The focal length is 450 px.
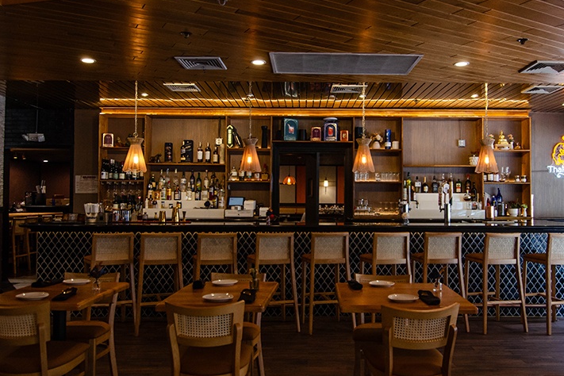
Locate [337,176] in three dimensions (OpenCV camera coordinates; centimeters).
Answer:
(150, -31, 1199)

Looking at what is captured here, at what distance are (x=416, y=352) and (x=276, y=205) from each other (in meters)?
5.67

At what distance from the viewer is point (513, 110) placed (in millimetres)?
8325

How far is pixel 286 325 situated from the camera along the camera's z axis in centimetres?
530

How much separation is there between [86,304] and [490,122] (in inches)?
313

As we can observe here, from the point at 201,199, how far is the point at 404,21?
18.7ft

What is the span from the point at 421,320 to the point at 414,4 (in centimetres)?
233

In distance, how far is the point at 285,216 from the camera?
8.33 metres

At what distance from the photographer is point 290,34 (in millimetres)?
4076

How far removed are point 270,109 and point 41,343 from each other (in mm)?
6435

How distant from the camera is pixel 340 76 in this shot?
17.5ft

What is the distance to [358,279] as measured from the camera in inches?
149

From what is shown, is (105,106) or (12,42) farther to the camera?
(105,106)

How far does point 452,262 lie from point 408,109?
4127 mm

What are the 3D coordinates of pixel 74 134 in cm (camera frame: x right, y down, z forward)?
(-390, -101, 869)

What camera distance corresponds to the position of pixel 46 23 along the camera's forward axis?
3.93 m

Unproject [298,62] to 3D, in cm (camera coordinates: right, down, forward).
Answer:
(18, -135, 482)

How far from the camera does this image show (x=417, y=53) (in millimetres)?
4532

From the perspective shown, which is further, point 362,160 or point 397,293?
point 362,160

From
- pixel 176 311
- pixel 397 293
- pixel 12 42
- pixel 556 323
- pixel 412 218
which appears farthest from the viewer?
pixel 412 218

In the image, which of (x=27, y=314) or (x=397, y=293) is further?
(x=397, y=293)

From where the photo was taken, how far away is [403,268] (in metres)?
5.72

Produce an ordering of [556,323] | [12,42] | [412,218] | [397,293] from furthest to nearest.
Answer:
[412,218], [556,323], [12,42], [397,293]
